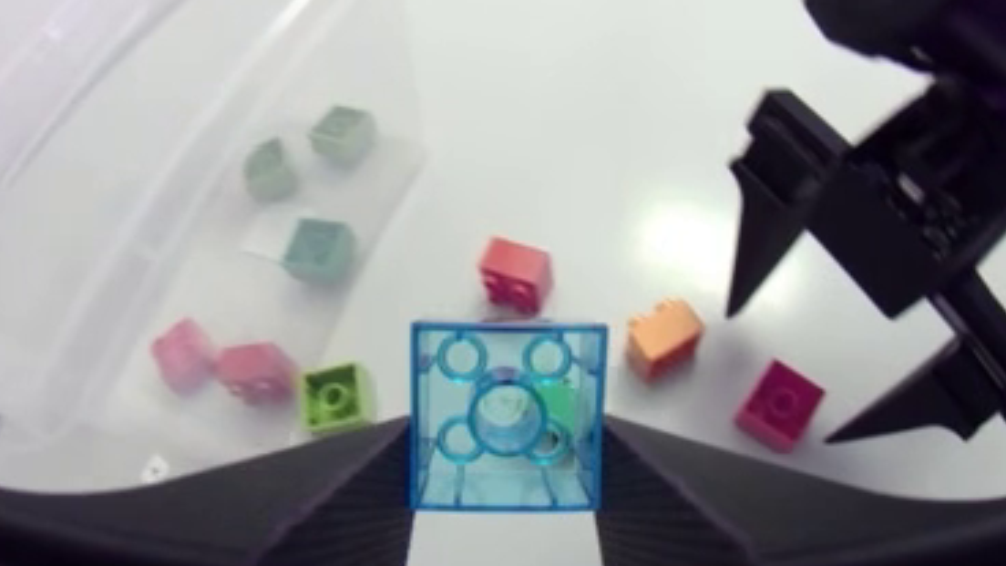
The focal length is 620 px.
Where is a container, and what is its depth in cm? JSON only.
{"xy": [66, 146], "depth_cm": 27.9}
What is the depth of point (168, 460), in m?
0.304
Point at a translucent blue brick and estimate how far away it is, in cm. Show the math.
Position in the image: (509, 414)
Edge pixels: (415, 415), (600, 419)
Size in pixels = √((600 - 415)² + (419 - 415)²) = 185 px
Real size ≈ 3.1 cm
Distance = focal length × real size / size in pixels = 620 × 3.1 / 185 = 10.4 cm
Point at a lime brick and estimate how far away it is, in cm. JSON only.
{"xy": [334, 392], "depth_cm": 29.7}
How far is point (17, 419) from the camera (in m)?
0.141
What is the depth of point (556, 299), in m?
0.327
